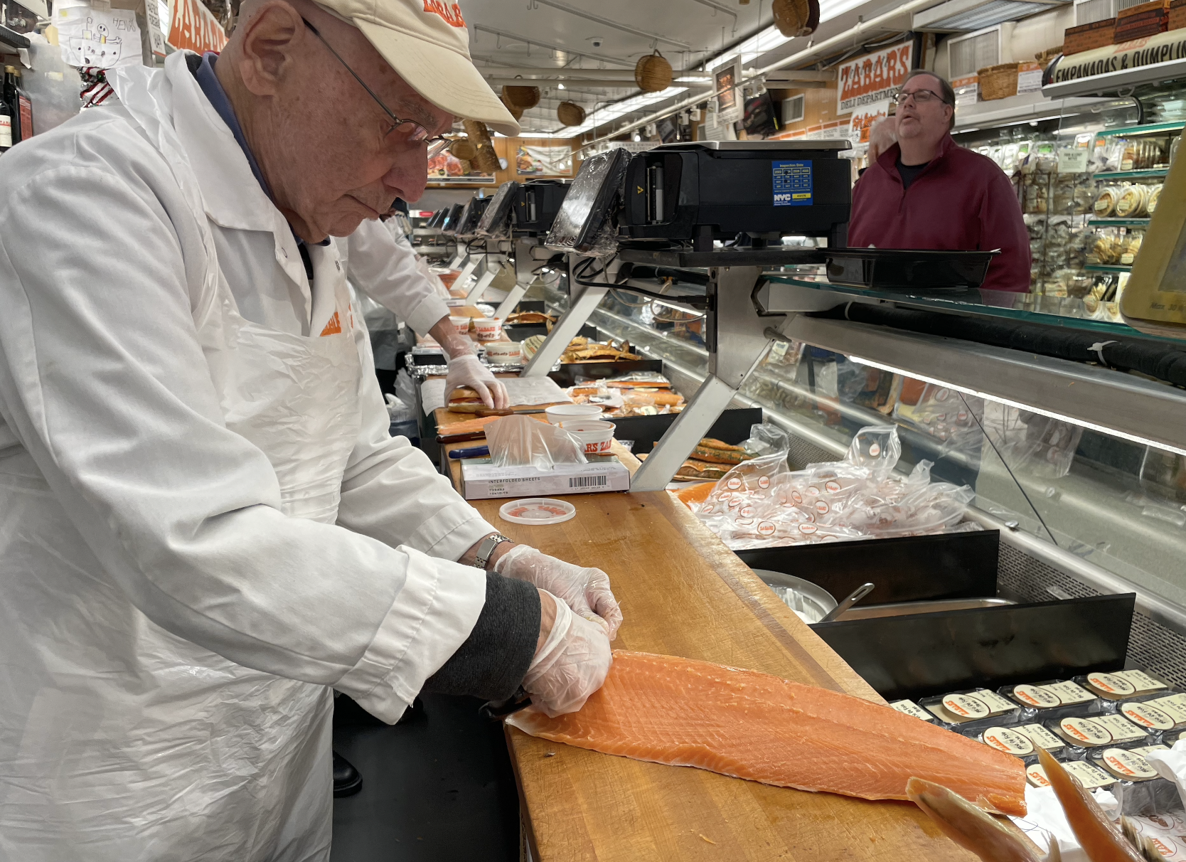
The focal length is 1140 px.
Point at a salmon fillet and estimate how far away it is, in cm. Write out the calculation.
Position in the image: (775, 732)
Endpoints: (515, 714), (1024, 774)
Apparent size = √((1024 − 515)² + (774 − 714)²) = 513 px
Physical size ≈ 43.9 cm
Distance = focal length × physical size ÷ apparent size = 1140 × 43.9 ÷ 513 = 97.6 cm
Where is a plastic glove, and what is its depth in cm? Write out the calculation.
Position in the image: (566, 584)
Endpoints: (505, 552), (621, 614)
Apparent size = √((621 − 505)² + (614 − 552)²) = 132 px
Physical size ≈ 13.1 cm
Distance = focal length × physical size ÷ apparent size = 1140 × 13.1 ÷ 132 = 113.1 cm
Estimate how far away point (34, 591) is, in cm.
90.6
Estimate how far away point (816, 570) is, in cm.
150.0
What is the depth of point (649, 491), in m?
1.59
